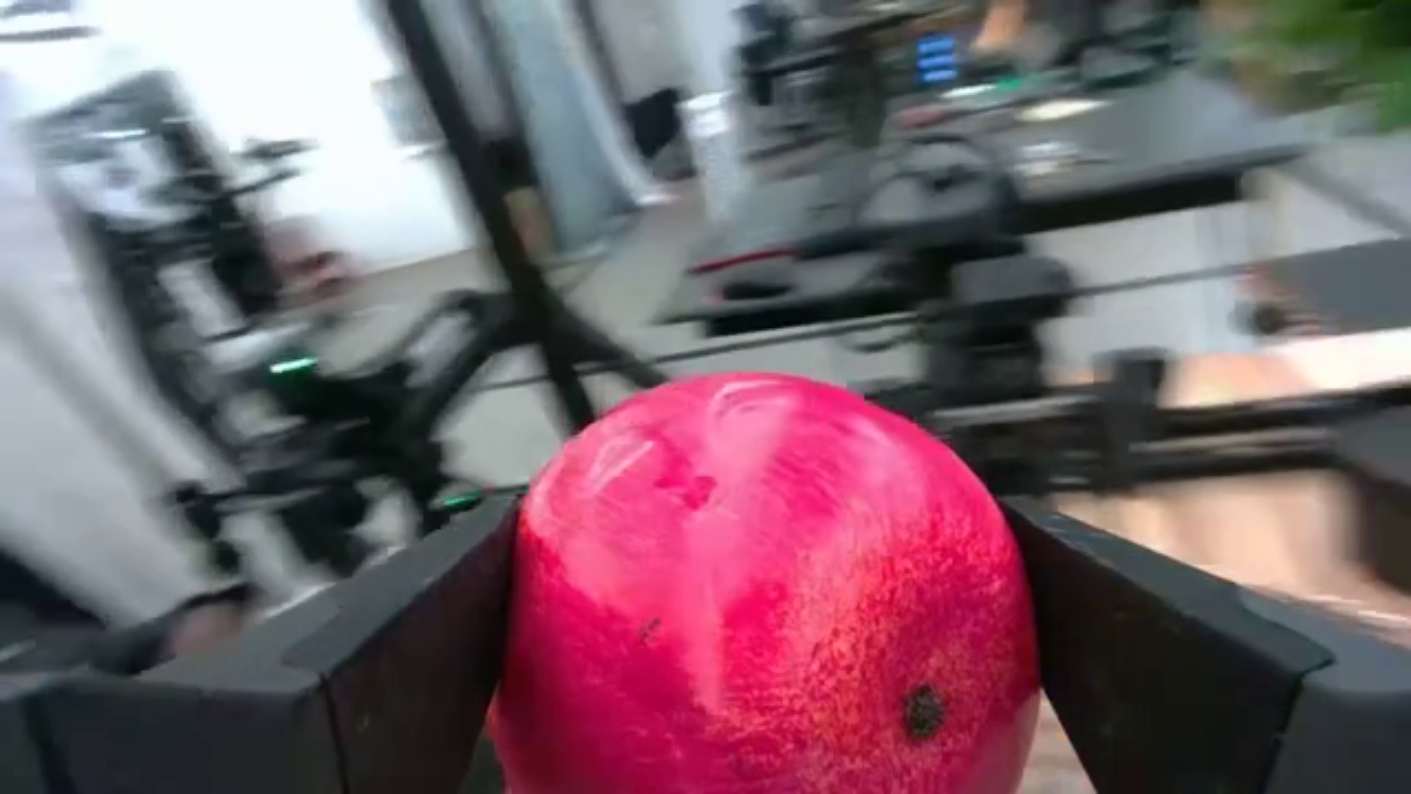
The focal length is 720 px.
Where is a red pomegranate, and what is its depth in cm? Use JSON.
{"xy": [772, 616], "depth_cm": 7.8}
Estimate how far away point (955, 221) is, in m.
0.44
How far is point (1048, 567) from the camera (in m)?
0.09
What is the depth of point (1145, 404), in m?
0.41
